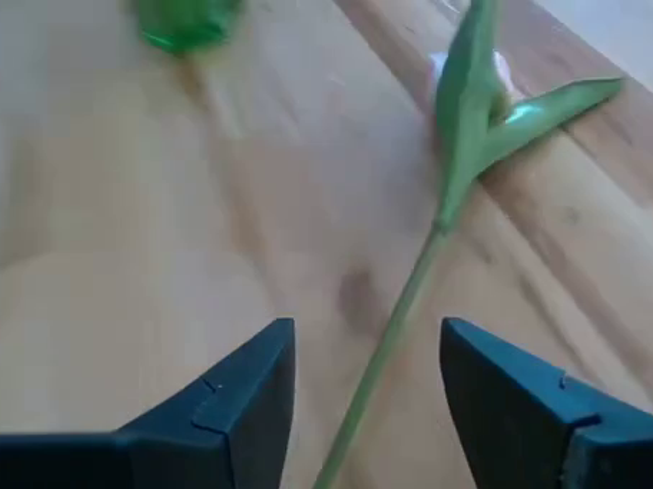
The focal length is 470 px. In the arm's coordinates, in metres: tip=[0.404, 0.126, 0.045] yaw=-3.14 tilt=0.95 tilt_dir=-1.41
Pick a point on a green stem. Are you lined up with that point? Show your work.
Green stem: at (387, 345)
Where the gripper would land if lowered straight down: (399, 401)
Gap right in the picture ≈ -0.003 m
Gap up in the picture ≈ 0.020 m
Picture right, in the arm's axes = (cos(yaw), sin(yaw)) = (cos(-3.14), sin(-3.14)) = (-1.000, -0.002)
Picture up, in the arm's axes = (-sin(yaw), cos(yaw)) = (0.002, -1.000)
Move = gap right × picture right + gap up × picture up = -0.003 × (-1.000, -0.002) + 0.020 × (0.002, -1.000) = (0.003, -0.020) m
New position = tip + move = (0.404, 0.126) + (0.003, -0.020) = (0.407, 0.106) m
Distance to move = √(0.003² + (-0.020)²) = 0.02022 m
Lined up (within 0.02 m)? 0.02022 ≥ 0.02, so no
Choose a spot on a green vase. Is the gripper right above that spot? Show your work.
Green vase: at (184, 23)
Where the gripper would land if lowered straight down: (399, 401)
Gap right in the picture ≈ -0.104 m
Gap up in the picture ≈ 0.212 m
Picture right, in the arm's axes = (cos(yaw), sin(yaw)) = (cos(-3.14), sin(-3.14)) = (-1.000, -0.002)
Picture up, in the arm's axes = (-sin(yaw), cos(yaw)) = (0.002, -1.000)
Move = gap right × picture right + gap up × picture up = -0.104 × (-1.000, -0.002) + 0.212 × (0.002, -1.000) = (0.104, -0.212) m
New position = tip + move = (0.404, 0.126) + (0.104, -0.212) = (0.508, -0.086) m
Distance to move = √(0.104² + (-0.212)²) = 0.236 m
Lined up (within 0.02 m)? 0.236 ≥ 0.02, so no
